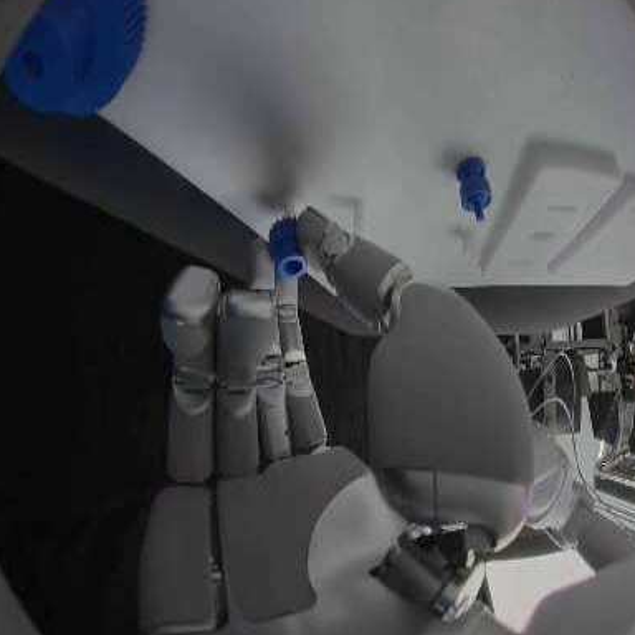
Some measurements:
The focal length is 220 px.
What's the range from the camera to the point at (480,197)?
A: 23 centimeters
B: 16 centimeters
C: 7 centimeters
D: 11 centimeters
C

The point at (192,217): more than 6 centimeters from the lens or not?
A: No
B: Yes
B

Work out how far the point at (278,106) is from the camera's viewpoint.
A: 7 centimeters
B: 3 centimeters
A

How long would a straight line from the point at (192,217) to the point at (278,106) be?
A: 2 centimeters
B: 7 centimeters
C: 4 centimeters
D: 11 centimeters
D

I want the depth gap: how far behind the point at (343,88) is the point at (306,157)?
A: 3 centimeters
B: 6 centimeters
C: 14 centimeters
A

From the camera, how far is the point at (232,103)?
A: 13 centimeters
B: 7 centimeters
B

